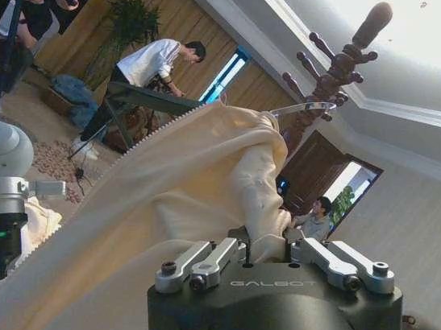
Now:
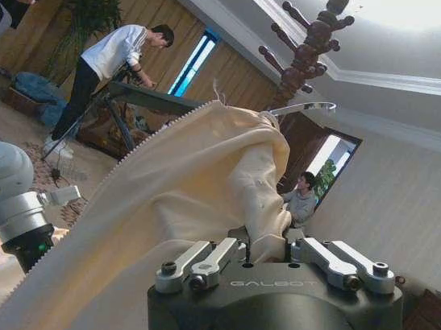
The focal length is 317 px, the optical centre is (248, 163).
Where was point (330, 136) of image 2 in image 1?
[351, 163]
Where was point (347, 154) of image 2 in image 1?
[366, 183]
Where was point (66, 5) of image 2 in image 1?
[109, 16]
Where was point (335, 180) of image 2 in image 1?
[352, 208]
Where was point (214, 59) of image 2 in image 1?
[242, 76]
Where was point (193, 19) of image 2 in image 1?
[226, 38]
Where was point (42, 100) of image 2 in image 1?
[76, 102]
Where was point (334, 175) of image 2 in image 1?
[351, 202]
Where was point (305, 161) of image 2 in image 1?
[322, 186]
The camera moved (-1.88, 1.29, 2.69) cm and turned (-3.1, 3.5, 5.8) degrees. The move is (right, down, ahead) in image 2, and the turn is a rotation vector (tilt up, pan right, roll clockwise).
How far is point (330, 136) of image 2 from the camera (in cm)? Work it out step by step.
Match in image 1: (351, 163)
Lens distortion: small
Without the rotation = (351, 163) rotated by (3.1, -3.5, -5.8) degrees = (329, 137)
Shift in x = 329 - 330 = -1 px, too small to triangulate
Depth ~ 548.8 cm
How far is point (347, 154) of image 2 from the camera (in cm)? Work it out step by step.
Match in image 1: (366, 183)
Lens distortion: small
Without the rotation = (366, 183) rotated by (3.1, -3.5, -5.8) degrees = (345, 155)
Shift in x = 345 - 347 = -2 px, too small to triangulate
Depth ~ 499.7 cm
